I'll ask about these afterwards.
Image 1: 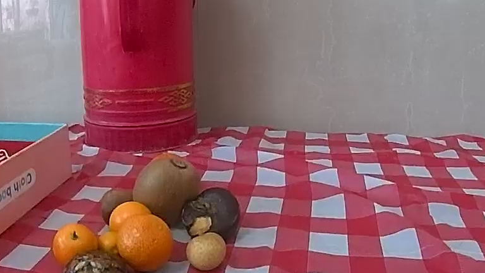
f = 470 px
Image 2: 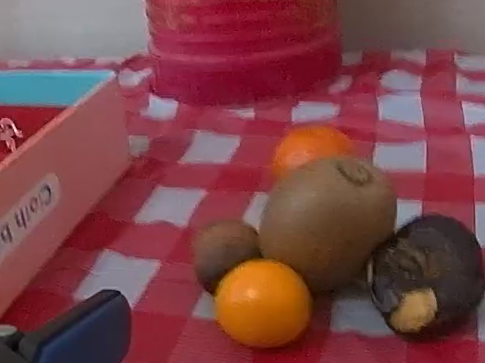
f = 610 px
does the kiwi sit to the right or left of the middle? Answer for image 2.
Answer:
Right.
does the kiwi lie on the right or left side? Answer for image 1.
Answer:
Left.
